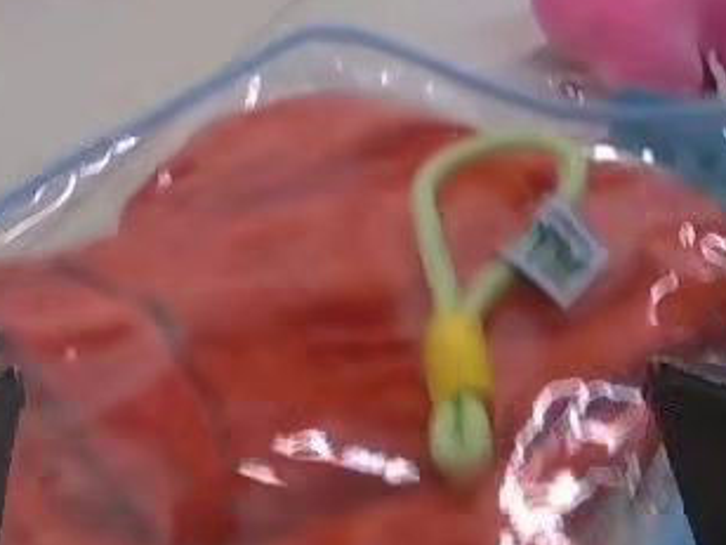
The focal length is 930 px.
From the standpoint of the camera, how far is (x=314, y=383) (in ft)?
0.660

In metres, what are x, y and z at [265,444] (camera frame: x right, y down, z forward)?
(-0.020, 0.036, 0.190)

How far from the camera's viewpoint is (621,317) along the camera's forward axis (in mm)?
215

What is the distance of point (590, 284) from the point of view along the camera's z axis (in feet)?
0.725

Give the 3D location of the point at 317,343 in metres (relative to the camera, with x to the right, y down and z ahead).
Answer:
(-0.011, 0.016, 0.207)

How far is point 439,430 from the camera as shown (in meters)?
0.189

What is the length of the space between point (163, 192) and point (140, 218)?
1.4cm

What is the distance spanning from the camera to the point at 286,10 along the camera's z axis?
471mm

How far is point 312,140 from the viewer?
0.282 metres

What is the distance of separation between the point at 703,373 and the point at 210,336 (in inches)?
5.09

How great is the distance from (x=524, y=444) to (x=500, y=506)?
1.6 cm

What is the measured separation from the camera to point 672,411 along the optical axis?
0.101 metres

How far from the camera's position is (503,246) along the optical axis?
233 mm

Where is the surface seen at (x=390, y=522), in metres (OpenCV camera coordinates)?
(0.005, 0.047, 0.174)

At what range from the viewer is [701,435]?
0.314 ft

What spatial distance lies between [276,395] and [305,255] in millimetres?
42
